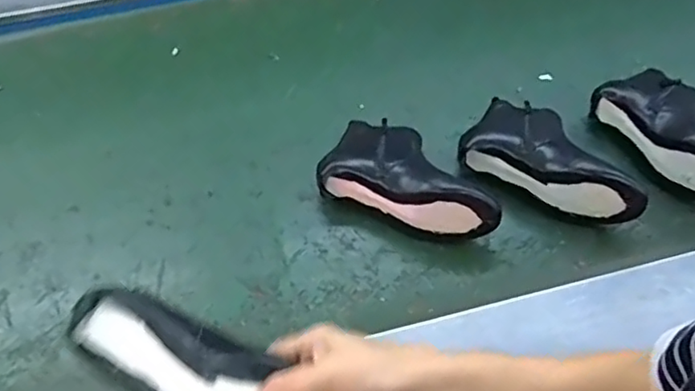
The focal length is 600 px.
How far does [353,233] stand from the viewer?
0.776m

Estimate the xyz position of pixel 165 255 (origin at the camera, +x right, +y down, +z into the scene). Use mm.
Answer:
(-229, 76, 769)

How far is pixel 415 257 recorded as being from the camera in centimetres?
74.4

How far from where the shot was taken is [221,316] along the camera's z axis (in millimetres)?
712

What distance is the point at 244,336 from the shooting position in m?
0.689

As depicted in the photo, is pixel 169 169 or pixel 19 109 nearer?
pixel 169 169

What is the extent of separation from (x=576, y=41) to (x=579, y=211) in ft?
1.239

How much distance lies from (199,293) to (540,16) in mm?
729

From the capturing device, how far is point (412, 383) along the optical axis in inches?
15.49

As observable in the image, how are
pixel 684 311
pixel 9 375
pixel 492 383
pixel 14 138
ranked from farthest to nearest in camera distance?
1. pixel 14 138
2. pixel 9 375
3. pixel 684 311
4. pixel 492 383

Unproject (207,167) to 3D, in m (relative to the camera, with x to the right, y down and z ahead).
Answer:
(-0.194, -0.038, 0.851)

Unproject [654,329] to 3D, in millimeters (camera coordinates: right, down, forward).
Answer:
(317, 138, 606)

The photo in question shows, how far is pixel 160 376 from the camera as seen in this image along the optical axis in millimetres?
416

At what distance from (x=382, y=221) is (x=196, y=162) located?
0.284 metres

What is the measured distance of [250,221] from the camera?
0.795 metres

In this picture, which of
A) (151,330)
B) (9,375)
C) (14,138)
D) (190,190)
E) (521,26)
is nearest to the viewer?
(151,330)

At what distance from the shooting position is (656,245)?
2.360ft

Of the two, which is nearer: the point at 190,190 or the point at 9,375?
the point at 9,375

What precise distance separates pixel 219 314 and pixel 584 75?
2.131ft

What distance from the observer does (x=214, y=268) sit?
0.753 metres

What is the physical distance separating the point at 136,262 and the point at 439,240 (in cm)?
38.2

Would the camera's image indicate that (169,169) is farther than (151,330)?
Yes

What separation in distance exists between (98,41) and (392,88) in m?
0.507
